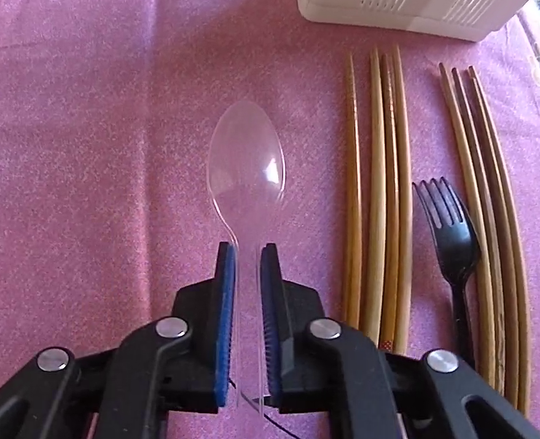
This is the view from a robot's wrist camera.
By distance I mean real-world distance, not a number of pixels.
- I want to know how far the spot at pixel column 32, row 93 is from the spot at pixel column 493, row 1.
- 25.7 centimetres.
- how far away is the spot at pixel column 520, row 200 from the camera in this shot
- 18.9 centimetres.
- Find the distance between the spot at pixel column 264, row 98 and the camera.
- 17.6 centimetres.
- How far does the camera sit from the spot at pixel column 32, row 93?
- 15.9 centimetres.
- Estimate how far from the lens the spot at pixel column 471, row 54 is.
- 20.3 centimetres.
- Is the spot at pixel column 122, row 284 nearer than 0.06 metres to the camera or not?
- Nope.
